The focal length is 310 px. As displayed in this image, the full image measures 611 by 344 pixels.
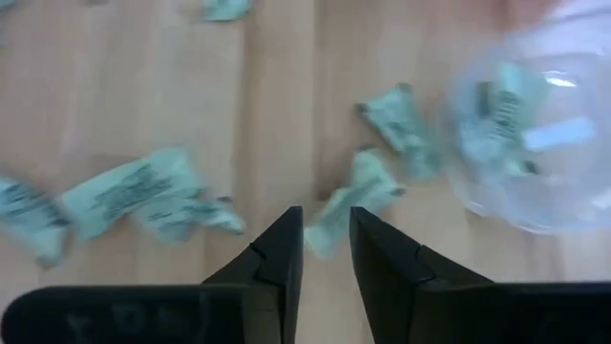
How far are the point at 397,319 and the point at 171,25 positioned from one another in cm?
18.2

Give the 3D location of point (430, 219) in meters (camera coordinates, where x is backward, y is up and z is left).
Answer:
(-0.173, -0.027, -0.071)

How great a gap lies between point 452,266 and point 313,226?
0.328 ft

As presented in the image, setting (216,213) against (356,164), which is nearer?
(216,213)

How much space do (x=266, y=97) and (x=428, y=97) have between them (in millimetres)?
96

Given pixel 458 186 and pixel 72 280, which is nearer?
pixel 72 280

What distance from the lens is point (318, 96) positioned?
7.02 inches

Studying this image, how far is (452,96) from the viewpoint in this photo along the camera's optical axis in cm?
18.8

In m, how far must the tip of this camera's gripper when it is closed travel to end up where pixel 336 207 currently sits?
0.052

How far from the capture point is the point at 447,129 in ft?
0.595

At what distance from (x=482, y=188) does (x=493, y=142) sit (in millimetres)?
27

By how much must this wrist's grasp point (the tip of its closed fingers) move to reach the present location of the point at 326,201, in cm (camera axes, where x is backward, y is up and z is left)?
(-5.8, 0.2, -0.2)

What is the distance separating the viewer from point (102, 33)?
168 mm

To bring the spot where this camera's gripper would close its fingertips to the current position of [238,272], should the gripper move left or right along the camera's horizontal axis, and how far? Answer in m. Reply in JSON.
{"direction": "left", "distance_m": 0.023}

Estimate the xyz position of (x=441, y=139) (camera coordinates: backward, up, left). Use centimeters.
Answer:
(-18.1, 1.8, -8.1)

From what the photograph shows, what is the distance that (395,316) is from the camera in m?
0.071

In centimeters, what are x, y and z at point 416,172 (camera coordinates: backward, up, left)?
(-17.1, -0.1, -6.2)

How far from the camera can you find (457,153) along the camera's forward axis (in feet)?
0.591

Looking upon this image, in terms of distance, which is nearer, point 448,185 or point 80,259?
point 80,259

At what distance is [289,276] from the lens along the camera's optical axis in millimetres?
64

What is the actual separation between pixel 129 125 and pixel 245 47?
0.250 feet

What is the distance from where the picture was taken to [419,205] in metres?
0.174

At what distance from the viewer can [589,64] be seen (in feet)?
0.683

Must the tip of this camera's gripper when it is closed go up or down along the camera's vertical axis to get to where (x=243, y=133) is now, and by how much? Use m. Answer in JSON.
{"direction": "up", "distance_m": 0.038}

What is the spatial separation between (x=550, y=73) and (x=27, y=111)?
0.307 m
